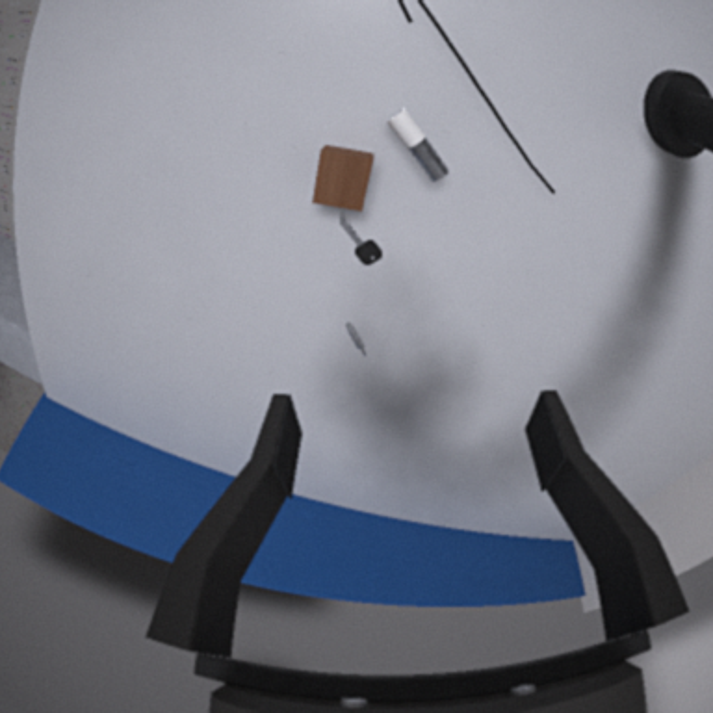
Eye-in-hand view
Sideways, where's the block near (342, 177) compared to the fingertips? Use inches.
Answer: 1.8 in to the left or so.
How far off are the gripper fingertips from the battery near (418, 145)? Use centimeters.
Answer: The gap is 22.8 cm.
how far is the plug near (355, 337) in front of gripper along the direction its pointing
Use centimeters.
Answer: 23.0 cm or so.
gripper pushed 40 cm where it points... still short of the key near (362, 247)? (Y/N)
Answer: N.
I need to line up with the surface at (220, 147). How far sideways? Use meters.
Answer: Roughly 0.157 m to the left.
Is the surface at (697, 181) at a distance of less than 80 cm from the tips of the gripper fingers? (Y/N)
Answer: Y.
